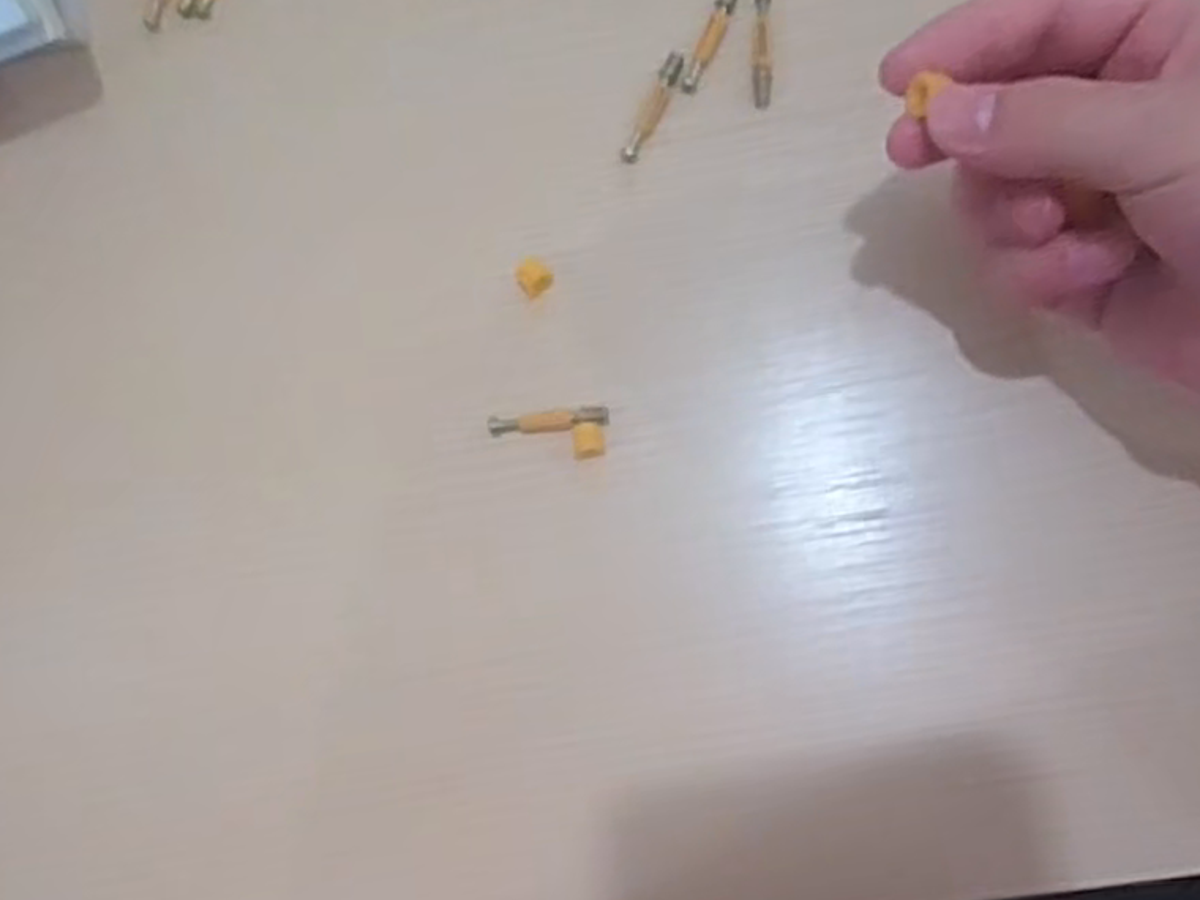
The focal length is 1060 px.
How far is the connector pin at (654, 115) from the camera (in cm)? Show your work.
Edges: (681, 53), (625, 164)
Actual span ≈ 4.3 cm
Apparent span = √((681 − 625)² + (164 − 53)²) = 124 px
Depth = focal length × actual span / apparent span = 1060 × 4.3 / 124 = 36.8 cm
